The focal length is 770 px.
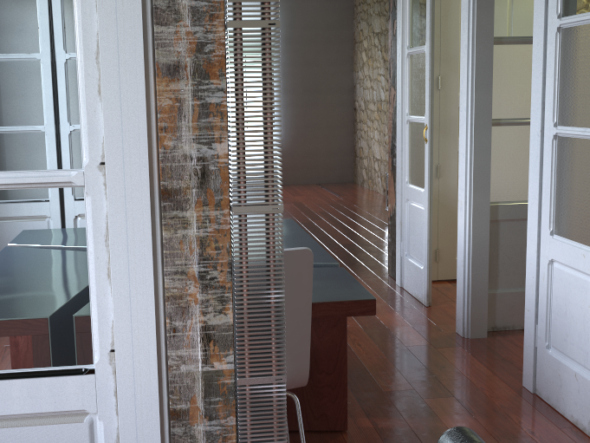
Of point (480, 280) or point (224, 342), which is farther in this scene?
point (480, 280)

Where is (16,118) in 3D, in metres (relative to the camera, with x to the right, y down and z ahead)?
(-0.60, -0.22, 1.63)

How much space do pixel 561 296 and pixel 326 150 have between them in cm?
852

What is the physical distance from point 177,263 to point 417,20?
3.57 meters

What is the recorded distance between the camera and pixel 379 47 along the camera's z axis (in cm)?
1002

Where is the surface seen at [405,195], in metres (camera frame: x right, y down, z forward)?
(0.74, -0.18, 5.20)

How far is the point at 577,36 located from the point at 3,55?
224cm

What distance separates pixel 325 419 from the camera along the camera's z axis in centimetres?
308

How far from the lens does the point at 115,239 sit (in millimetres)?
1682

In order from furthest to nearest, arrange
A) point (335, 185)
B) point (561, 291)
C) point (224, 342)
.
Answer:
point (335, 185)
point (561, 291)
point (224, 342)

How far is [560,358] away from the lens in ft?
10.6

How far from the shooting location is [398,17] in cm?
514

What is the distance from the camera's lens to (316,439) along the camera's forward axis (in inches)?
119

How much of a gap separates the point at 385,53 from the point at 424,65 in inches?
203

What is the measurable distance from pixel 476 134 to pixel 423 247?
3.47ft

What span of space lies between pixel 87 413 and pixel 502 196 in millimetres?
3027

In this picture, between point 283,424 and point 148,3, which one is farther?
point 283,424

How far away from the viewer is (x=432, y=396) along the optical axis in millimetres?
3442

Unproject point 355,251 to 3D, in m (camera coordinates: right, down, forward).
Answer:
(0.52, 0.26, 6.58)

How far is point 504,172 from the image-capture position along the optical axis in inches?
167

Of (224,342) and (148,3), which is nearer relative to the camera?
(148,3)

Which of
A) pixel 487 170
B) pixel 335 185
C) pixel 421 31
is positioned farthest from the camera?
pixel 335 185

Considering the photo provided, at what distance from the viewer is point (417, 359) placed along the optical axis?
3.92 m
